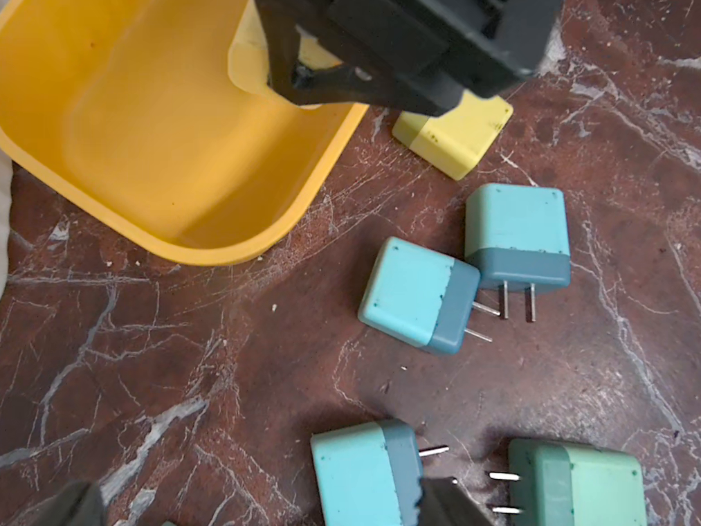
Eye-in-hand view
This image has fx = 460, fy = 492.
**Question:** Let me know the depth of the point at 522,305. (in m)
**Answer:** ~0.263 metres

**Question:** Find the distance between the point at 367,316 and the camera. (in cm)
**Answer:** ~22.6 centimetres

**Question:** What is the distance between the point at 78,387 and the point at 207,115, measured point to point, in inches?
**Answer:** ~6.0 inches

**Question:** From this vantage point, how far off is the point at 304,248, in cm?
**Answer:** ~25.0 centimetres

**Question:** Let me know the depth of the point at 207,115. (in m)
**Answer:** ~0.250 metres

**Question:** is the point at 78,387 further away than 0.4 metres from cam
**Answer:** no

